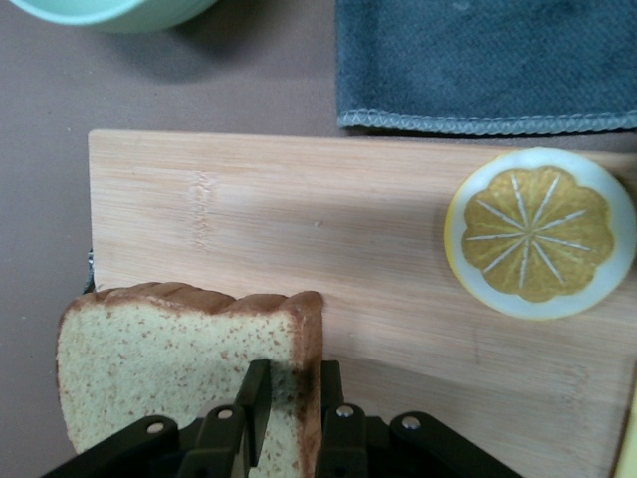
Straight-line distance, the lemon slice @ 538,233 to pixel 127,44: 20.6 centimeters.
When pixel 127,44 and pixel 476,114 are compared by camera distance, the farther is pixel 127,44.
The lemon slice @ 538,233 lies at roughly 12.9 centimeters from the camera.
